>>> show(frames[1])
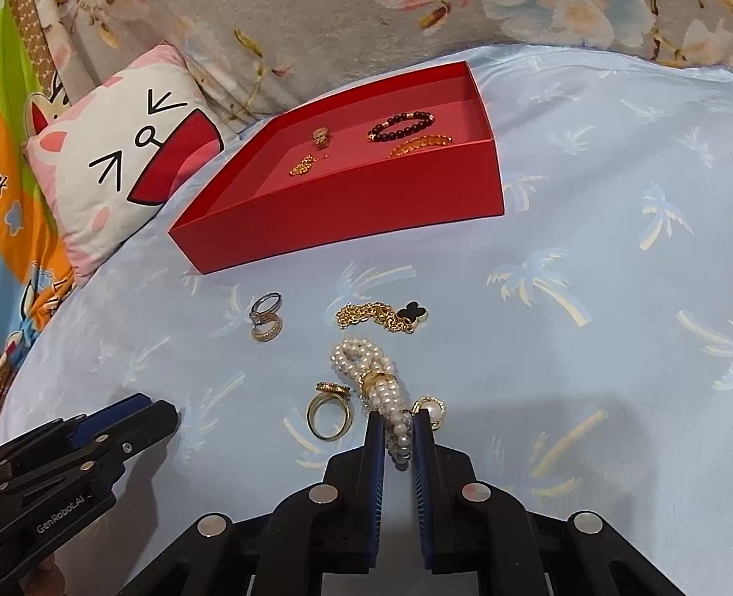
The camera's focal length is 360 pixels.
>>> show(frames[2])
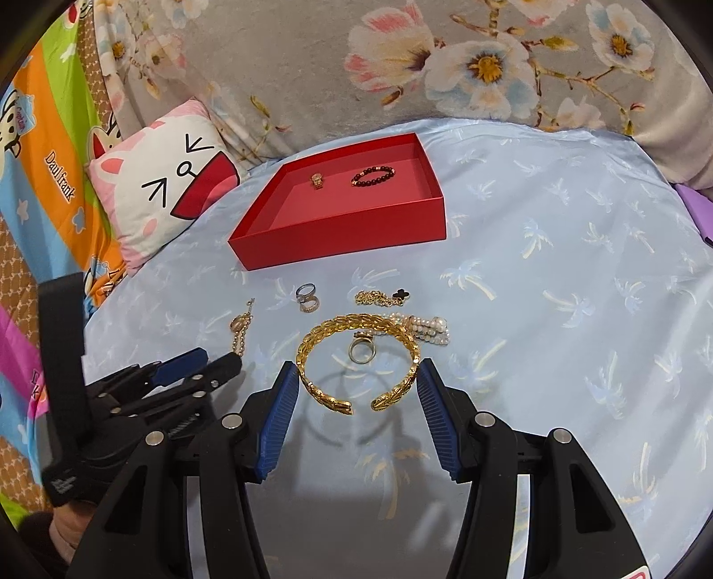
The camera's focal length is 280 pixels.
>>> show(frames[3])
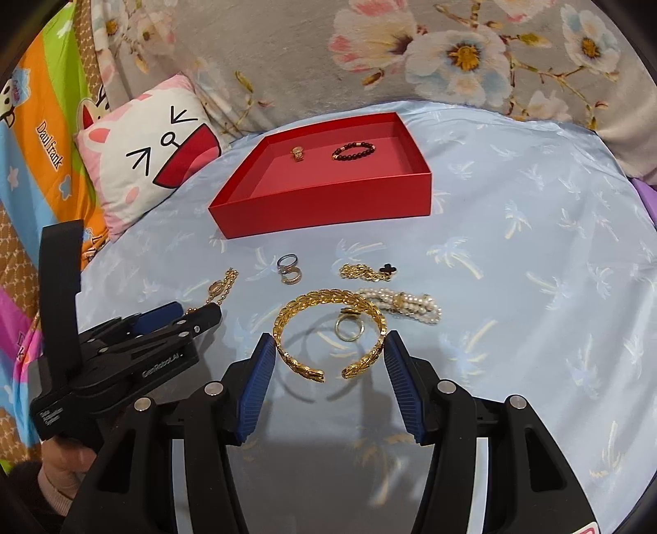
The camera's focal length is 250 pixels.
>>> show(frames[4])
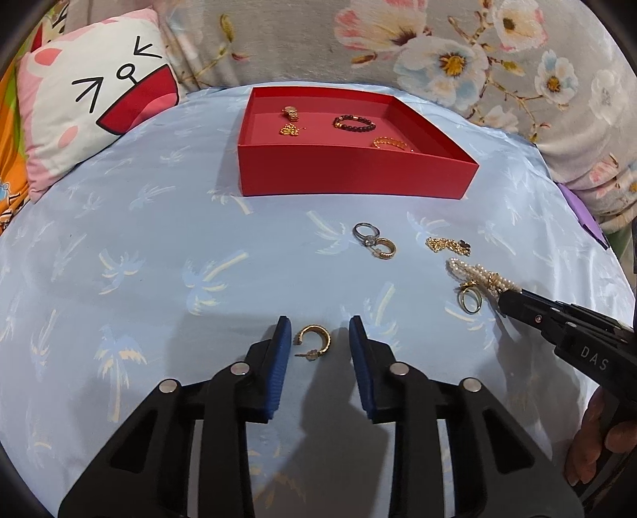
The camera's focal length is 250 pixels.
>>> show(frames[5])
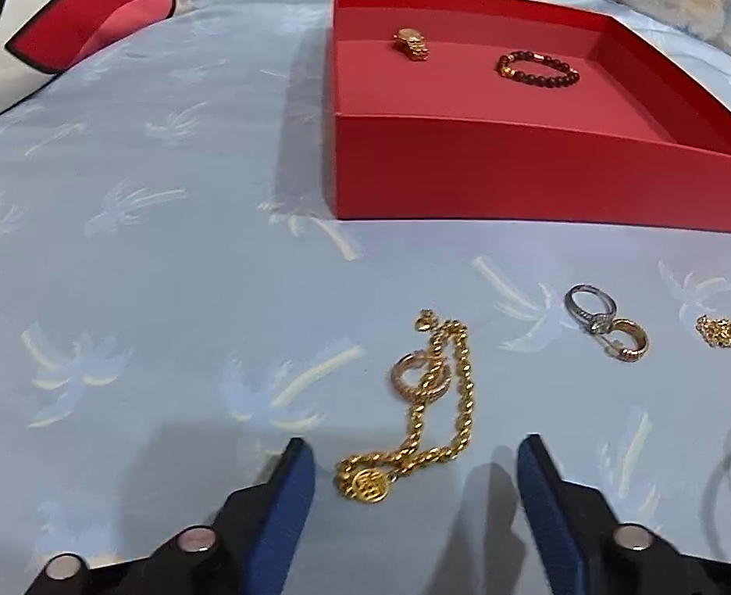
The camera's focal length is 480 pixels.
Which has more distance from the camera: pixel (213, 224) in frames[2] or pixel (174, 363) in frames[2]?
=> Pixel (213, 224) in frames[2]
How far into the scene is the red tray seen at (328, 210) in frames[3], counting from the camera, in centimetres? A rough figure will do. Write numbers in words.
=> Twenty-five centimetres
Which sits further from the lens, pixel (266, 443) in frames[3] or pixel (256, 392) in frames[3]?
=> Pixel (266, 443) in frames[3]
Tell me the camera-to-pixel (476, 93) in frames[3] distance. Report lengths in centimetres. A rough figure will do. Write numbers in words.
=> Thirty-five centimetres
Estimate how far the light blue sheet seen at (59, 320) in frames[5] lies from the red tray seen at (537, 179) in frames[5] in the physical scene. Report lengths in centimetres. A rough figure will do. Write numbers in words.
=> Twenty centimetres
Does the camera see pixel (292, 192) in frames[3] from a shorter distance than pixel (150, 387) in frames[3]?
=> Nope
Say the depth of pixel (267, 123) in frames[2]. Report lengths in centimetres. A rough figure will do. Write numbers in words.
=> Fifty-two centimetres
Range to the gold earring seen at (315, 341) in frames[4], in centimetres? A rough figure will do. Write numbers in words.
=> Thirteen centimetres
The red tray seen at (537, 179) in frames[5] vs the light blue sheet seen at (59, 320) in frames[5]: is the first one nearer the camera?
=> Nope
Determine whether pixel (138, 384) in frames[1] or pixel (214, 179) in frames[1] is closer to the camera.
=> Pixel (138, 384) in frames[1]
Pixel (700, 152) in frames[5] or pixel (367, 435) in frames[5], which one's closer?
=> Pixel (367, 435) in frames[5]
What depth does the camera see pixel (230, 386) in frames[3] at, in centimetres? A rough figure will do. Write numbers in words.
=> Eight centimetres
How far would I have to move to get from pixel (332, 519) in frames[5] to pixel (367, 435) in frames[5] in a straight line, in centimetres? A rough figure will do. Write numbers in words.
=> Three centimetres
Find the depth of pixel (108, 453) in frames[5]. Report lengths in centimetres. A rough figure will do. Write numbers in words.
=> Twelve centimetres
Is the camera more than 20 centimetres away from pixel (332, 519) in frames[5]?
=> Nope
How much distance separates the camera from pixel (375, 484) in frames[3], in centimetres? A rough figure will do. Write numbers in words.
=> Ten centimetres
